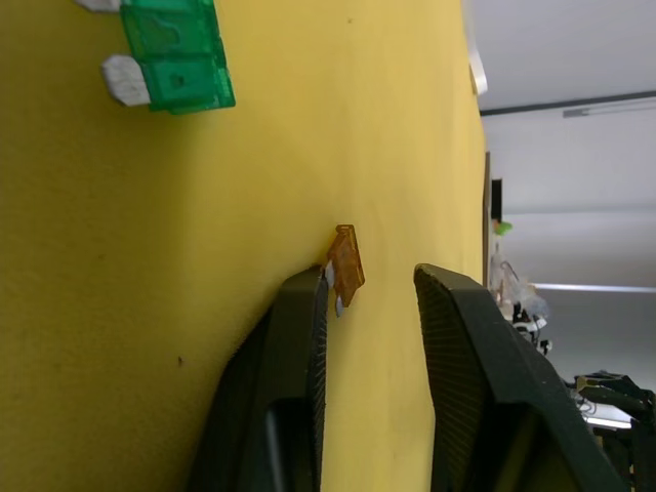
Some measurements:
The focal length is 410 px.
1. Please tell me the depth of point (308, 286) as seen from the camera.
~3.3in
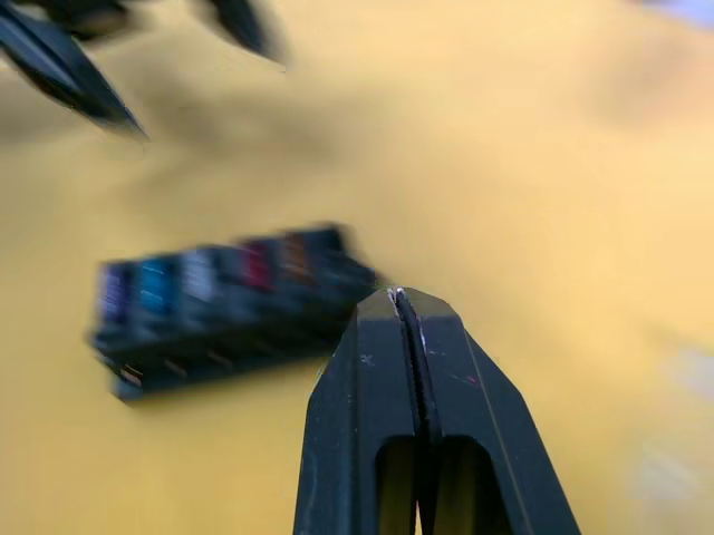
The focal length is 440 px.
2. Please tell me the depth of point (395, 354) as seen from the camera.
~2.7in
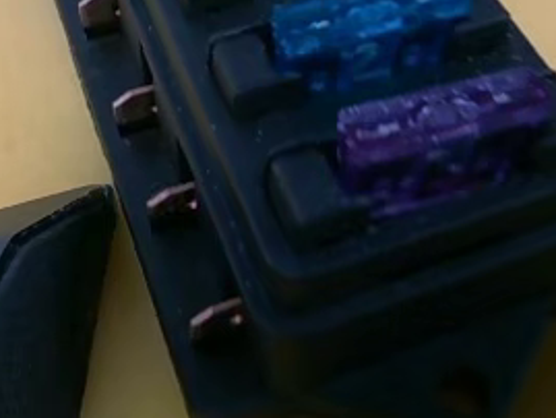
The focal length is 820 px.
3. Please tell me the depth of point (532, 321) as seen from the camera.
~3.4in
